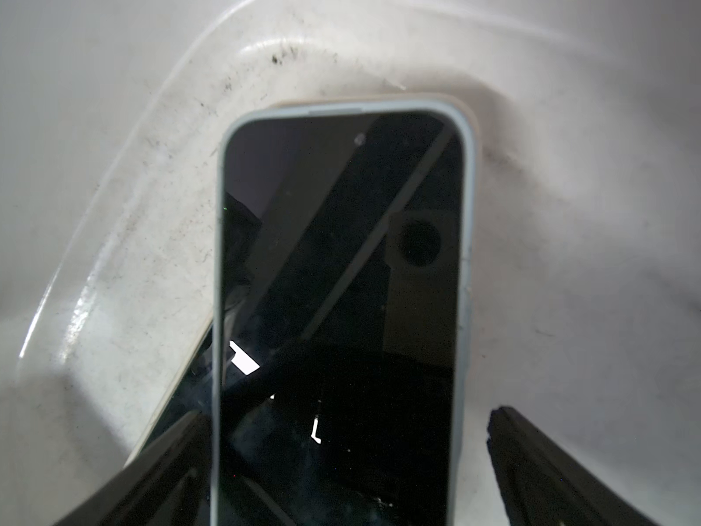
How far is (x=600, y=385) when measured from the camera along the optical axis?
0.326 feet

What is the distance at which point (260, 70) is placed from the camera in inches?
4.55

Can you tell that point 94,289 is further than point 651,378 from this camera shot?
Yes

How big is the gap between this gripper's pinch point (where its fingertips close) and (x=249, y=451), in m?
0.042

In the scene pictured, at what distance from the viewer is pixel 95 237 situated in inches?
5.44

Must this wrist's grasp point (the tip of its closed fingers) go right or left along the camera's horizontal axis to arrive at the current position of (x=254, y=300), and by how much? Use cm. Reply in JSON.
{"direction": "left", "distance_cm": 3.4}

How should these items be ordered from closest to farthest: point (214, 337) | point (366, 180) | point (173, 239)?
point (366, 180) → point (214, 337) → point (173, 239)

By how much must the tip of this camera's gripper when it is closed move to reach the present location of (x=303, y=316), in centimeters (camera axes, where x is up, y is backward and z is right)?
(3.2, -0.6, -1.6)

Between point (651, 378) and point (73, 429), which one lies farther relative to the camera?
point (73, 429)

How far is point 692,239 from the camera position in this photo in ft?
0.302

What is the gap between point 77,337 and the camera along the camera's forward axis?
14.6cm

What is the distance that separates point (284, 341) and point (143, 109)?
0.114 m

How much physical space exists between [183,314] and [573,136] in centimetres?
16.4

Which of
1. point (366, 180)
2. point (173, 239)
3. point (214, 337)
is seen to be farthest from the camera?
point (173, 239)

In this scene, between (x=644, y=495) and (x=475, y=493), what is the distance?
0.170ft

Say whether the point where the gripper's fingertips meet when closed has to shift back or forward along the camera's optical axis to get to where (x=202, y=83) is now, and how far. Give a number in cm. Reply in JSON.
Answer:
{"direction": "forward", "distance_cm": 2.5}

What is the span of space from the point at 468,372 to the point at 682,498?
0.234ft

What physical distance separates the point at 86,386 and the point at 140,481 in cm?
11.9

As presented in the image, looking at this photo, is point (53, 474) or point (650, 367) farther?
point (53, 474)

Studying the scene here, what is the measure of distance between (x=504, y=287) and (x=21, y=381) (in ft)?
0.768

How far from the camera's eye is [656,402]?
0.096 metres

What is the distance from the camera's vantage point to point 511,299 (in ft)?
0.343

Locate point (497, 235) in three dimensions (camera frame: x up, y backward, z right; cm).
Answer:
(0.9, -10.4, 5.2)

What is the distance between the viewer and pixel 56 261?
0.144 metres

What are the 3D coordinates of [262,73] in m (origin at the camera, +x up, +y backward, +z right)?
(0.070, -0.116, -0.035)

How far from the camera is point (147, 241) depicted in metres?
0.133

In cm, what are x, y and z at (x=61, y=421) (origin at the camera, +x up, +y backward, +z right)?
(-7.4, -14.7, -14.5)
